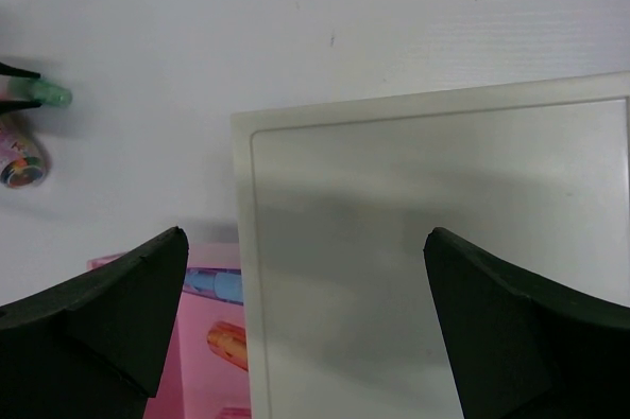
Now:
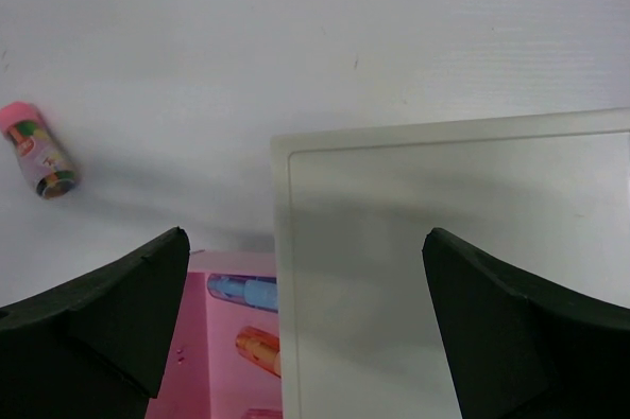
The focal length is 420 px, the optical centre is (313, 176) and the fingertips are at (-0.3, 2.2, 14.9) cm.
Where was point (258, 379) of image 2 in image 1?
[232, 376]
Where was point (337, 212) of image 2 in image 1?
[305, 200]
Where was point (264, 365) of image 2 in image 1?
[237, 362]
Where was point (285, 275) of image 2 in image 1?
[250, 269]
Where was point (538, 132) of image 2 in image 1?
[526, 101]
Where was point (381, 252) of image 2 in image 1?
[356, 248]
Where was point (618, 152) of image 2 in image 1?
[614, 122]
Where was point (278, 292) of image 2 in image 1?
[244, 291]
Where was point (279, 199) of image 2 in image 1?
[242, 186]
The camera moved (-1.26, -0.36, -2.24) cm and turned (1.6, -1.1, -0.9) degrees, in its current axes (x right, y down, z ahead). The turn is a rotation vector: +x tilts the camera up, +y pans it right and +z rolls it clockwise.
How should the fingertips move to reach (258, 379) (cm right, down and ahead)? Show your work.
Match in image 1: (232, 376)
Lens distortion: small
Without the rotation = (232, 376) rotated by (-1.6, 1.1, 0.9) degrees = (236, 389)
Parallax in x = 236 - 258 = -22 px
Pixels from centre = 236 - 313 = -77 px
Depth = (focal length * move right - pixels from centre * move ahead) / parallax = (420 * (-1.26) - (-77) * (-2.24)) / (-22) = (-529.2 - 172.48) / (-22) = -701.68 / (-22) = 31.9 cm
Right of the camera ~ -4.2 cm
Down from the camera ~ 15.6 cm
Offset = (right, down, depth) - fingertips = (-4.2, 15.6, 31.9) - (-0.3, 2.2, 14.9) = (-3.9, 13.4, 17.0) cm
Between the fingers? no
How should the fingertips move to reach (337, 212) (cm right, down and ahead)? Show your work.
Match in image 1: (305, 200)
Lens distortion: small
Without the rotation = (305, 200) rotated by (-1.6, 1.1, 0.9) degrees = (313, 212)
Parallax in x = 313 - 337 = -24 px
Pixels from centre = 313 - 313 = 0 px
Depth = (focal length * move right - pixels from centre * move ahead) / parallax = (420 * (-1.26) - 0 * (-2.24)) / (-24) = (-529.2 - 0) / (-24) = -529.2 / (-24) = 22.1 cm
Right of the camera = (x - centre x) * depth / focal length = (337 - 313) * 22.1 / 420 = 1.3 cm
Down from the camera = (y - centre y) * depth / focal length = (212 - 176) * 22.1 / 420 = 1.9 cm
Offset = (right, down, depth) - fingertips = (1.3, 1.9, 22.1) - (-0.3, 2.2, 14.9) = (1.6, -0.3, 7.2) cm
Between the fingers? no
